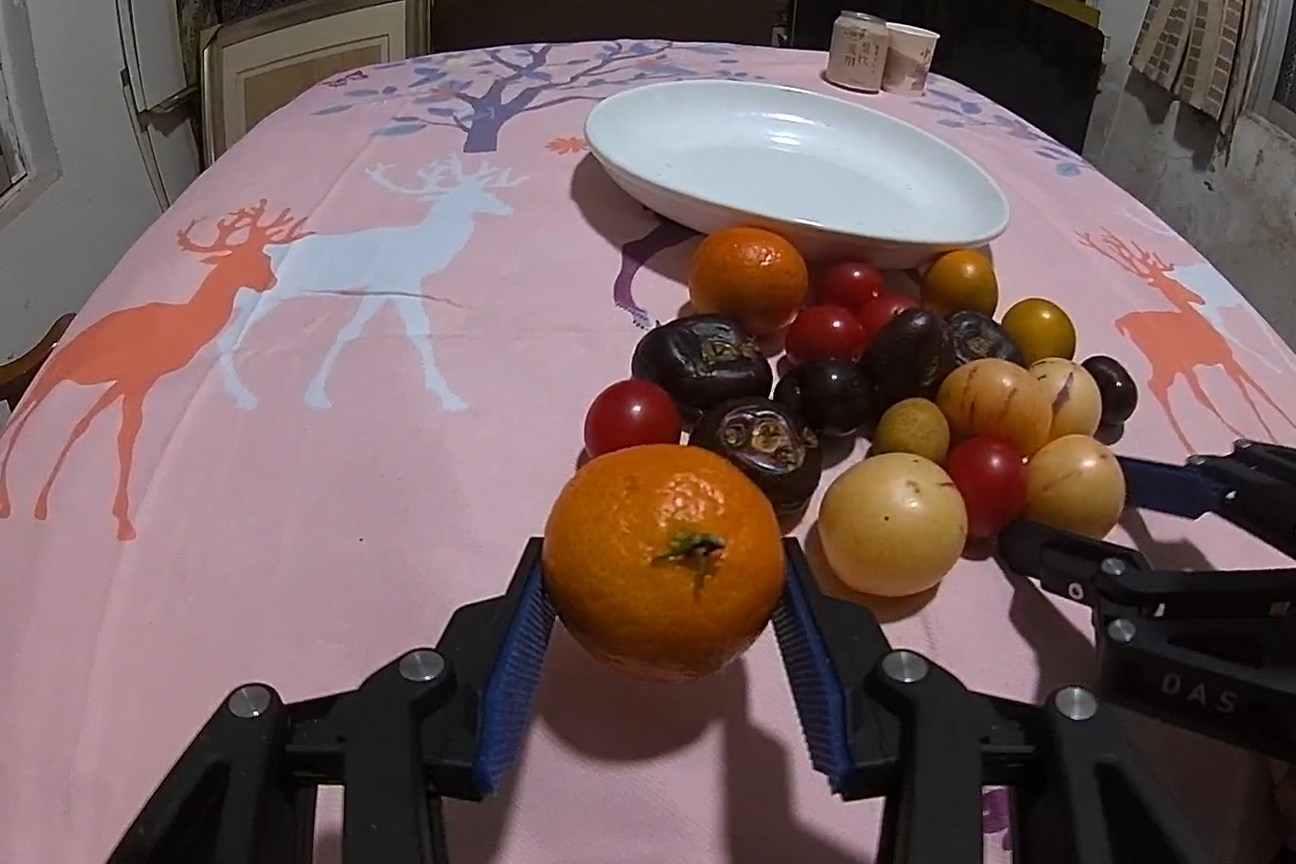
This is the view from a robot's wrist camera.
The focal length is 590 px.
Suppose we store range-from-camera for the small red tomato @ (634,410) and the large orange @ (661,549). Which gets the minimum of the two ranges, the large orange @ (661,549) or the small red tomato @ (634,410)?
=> the large orange
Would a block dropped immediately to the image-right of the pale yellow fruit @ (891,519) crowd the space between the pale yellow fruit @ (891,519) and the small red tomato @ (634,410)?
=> no
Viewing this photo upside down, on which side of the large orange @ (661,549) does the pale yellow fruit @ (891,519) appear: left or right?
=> left
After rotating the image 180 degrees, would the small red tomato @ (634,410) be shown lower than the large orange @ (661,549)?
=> yes
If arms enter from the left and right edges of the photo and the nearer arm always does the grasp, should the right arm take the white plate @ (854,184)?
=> yes
